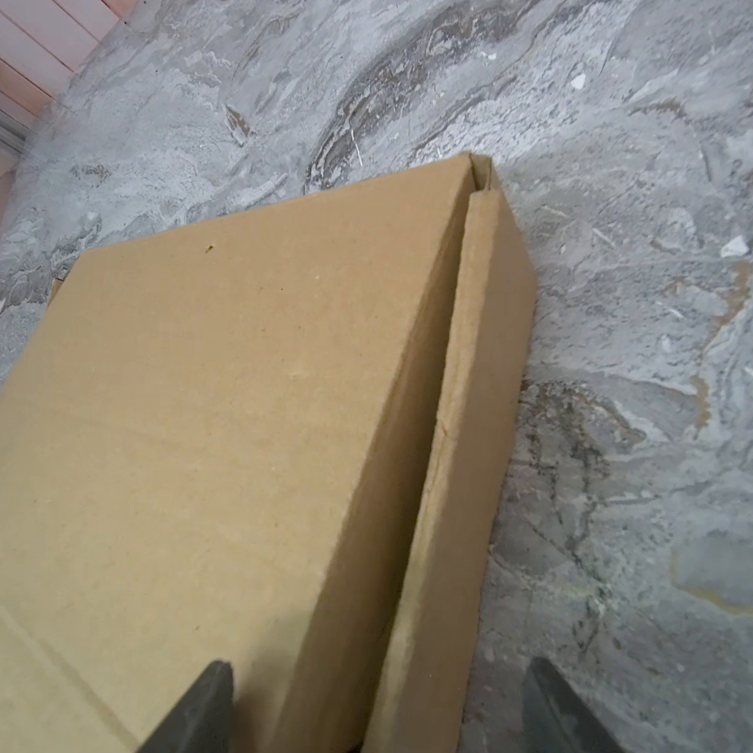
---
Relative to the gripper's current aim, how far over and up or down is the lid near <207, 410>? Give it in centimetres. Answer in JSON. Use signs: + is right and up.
{"right_cm": -5.0, "up_cm": 2.2}
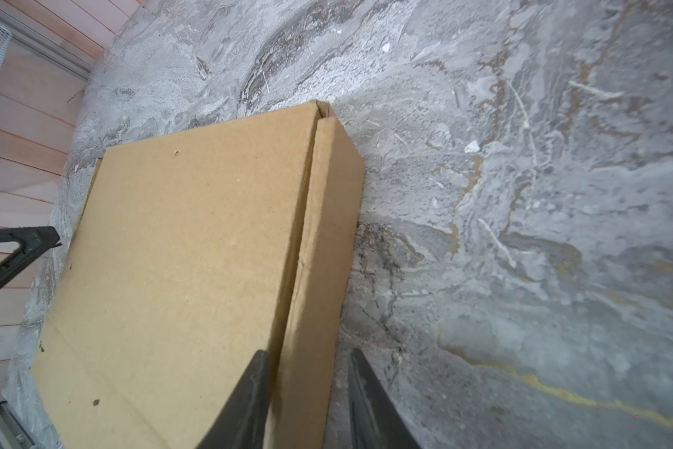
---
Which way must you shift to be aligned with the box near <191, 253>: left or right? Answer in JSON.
{"estimate": "left"}
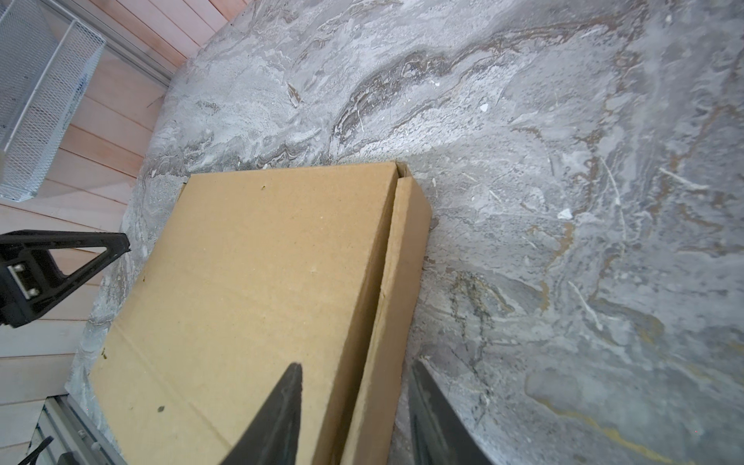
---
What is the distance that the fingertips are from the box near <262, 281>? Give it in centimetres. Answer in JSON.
{"estimate_cm": 10.2}
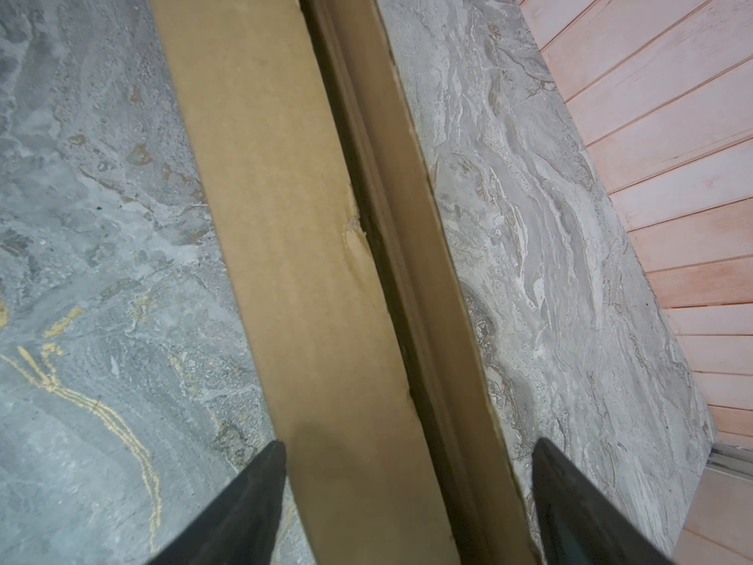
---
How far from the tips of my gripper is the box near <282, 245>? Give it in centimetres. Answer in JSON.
{"estimate_cm": 7.3}
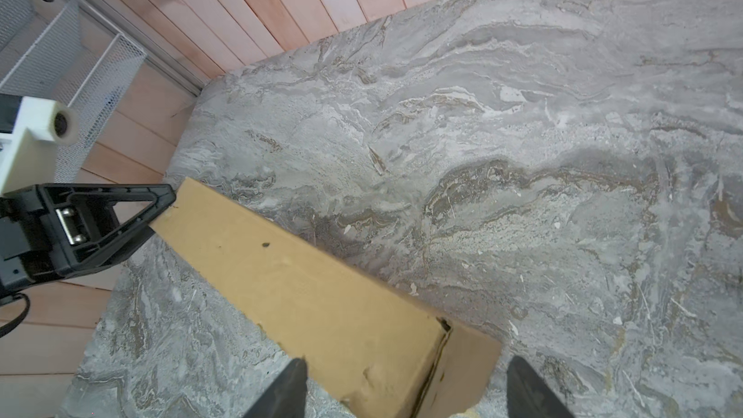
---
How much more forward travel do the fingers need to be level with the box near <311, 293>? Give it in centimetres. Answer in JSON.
{"estimate_cm": 7.0}
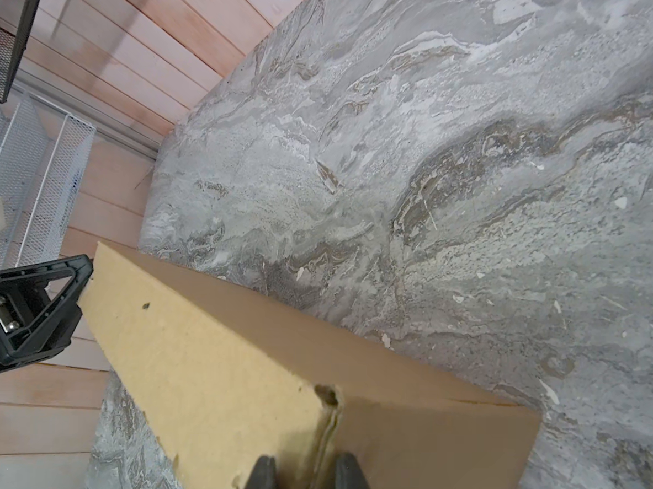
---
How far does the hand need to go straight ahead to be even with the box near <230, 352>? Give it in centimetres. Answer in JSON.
{"estimate_cm": 3.7}
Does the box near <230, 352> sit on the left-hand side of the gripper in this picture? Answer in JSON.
{"estimate": true}
